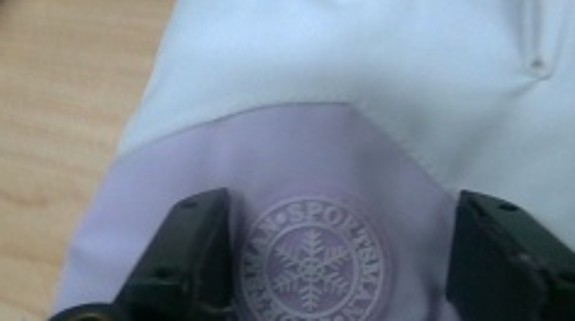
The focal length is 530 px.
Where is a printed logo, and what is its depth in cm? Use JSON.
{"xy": [313, 258], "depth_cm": 9.7}
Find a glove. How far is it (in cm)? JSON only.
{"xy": [391, 59], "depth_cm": 11.0}
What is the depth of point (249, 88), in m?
0.109
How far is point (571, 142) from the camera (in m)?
0.111
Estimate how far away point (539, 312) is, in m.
0.068
